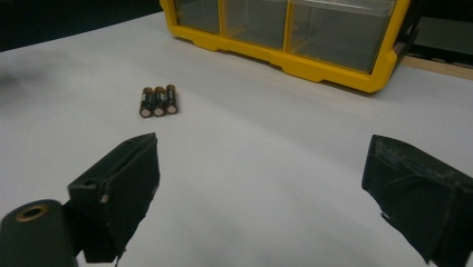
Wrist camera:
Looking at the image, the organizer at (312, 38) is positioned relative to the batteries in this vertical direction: up.
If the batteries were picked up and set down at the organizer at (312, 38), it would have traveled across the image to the right.
